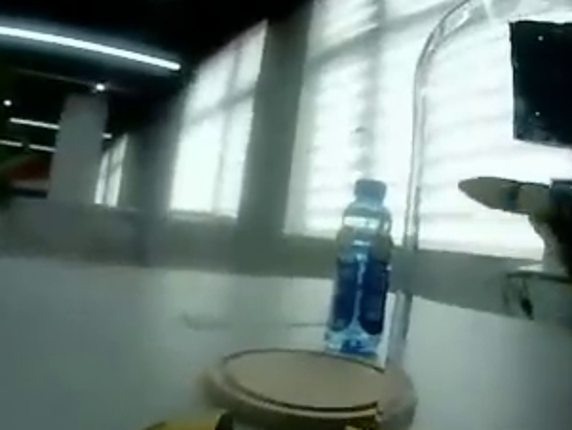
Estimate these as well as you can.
Compute the depth of the spot at pixel 301,206 in camera coordinates. Answer: Maybe 2.50 metres.
Compute the depth of the spot at pixel 95,248 in camera coordinates. Answer: Maybe 1.07 metres.
Compute the depth of the spot at pixel 116,328 in camera coordinates. Answer: Maybe 0.45 metres.
